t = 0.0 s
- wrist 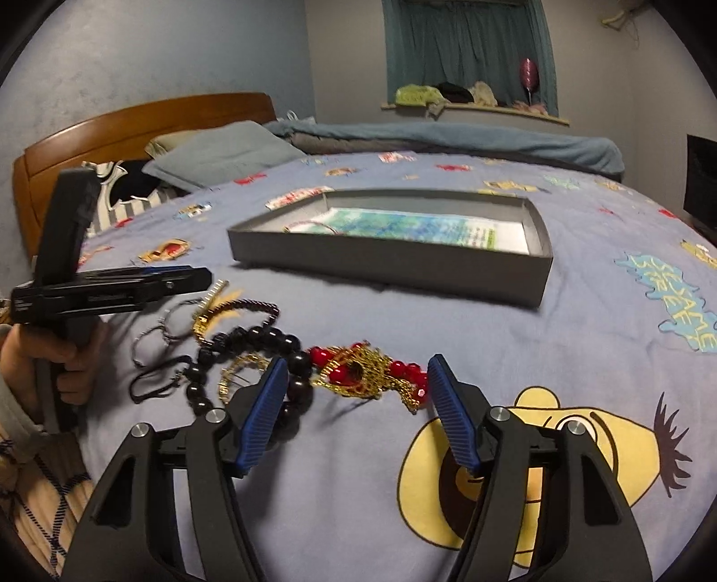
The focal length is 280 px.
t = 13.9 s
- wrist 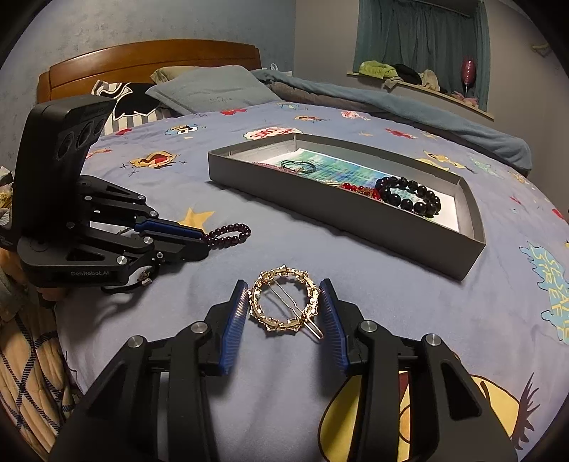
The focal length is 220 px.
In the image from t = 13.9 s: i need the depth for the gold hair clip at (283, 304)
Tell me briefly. The gold hair clip at (283, 304) sits about 12.0 cm away.
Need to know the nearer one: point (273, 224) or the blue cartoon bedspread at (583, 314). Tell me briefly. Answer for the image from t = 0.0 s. The blue cartoon bedspread at (583, 314) is closest.
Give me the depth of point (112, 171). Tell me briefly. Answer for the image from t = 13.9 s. 29.2 cm, roughly.
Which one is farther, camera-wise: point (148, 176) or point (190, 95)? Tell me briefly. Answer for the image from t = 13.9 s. It would be point (190, 95).
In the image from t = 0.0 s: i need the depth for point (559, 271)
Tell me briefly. 18.1 cm.
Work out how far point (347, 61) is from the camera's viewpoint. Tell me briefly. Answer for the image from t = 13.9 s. 170.5 cm from the camera.
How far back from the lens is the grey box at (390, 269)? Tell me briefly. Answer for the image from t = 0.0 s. The camera is 18.8 cm from the grey box at (390, 269).
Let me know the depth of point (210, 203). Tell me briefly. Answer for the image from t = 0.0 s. Looks like 59.8 cm.
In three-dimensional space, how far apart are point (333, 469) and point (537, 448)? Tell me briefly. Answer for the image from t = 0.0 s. Roughly 8.1 cm in a straight line.
